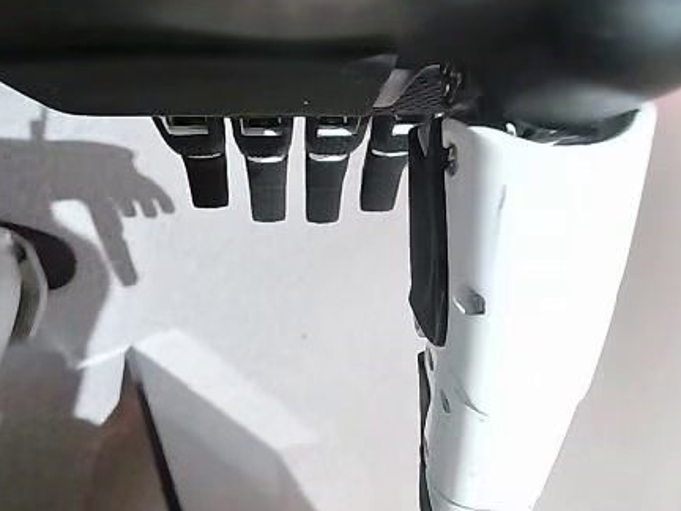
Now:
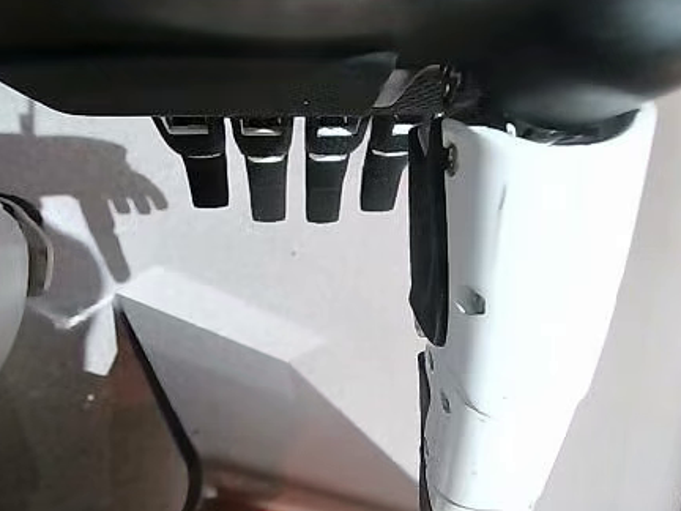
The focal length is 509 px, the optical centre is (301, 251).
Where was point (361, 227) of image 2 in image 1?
[373, 324]
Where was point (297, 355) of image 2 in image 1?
[287, 445]
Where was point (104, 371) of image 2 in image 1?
[100, 420]
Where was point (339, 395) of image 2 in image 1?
[318, 492]
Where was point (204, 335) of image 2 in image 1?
[199, 403]
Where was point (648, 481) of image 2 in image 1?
out of view
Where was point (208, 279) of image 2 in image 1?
[216, 348]
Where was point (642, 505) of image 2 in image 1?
out of view
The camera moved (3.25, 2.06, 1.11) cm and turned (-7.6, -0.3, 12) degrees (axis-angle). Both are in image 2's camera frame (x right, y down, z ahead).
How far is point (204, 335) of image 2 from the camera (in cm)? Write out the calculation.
Same point in image 1: (199, 403)
Lens distortion: small
Corrected for the turn = (199, 403) rotated by (7.6, 0.3, -12) degrees = (231, 349)
Disparity in x = 231 − 204 = 27 px
Pixels from centre = 231 − 301 = -70 px
Depth = (focal length × move right − pixels from centre × move ahead) / disparity = (509 × 3.25 − (-70) × 1.11) / 27 = (1654.25 − (-77.7)) / 27 = 1731.95 / 27 = 64.1 cm
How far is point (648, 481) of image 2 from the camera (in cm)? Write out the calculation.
Same point in image 1: out of view, so can't triangulate
Depth by eye ≈ 127.5 cm
